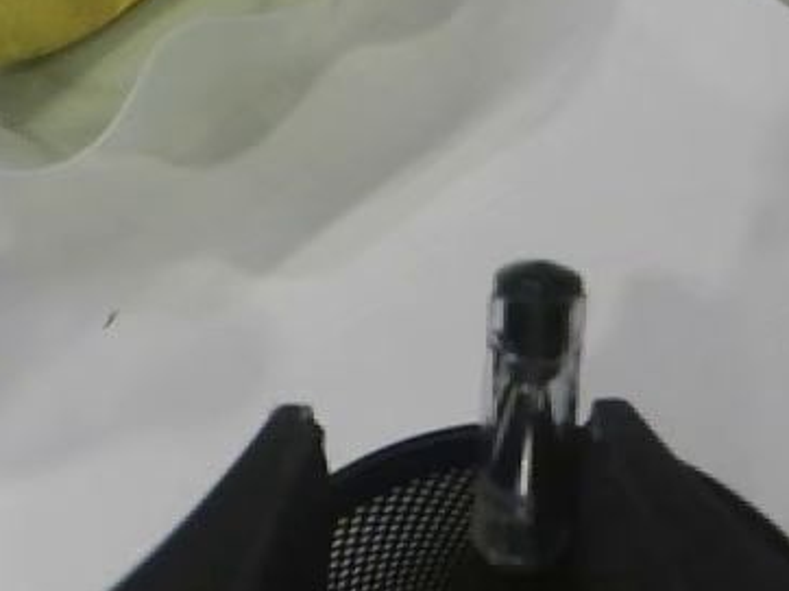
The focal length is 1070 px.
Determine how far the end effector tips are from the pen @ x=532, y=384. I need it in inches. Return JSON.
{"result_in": 0.8}
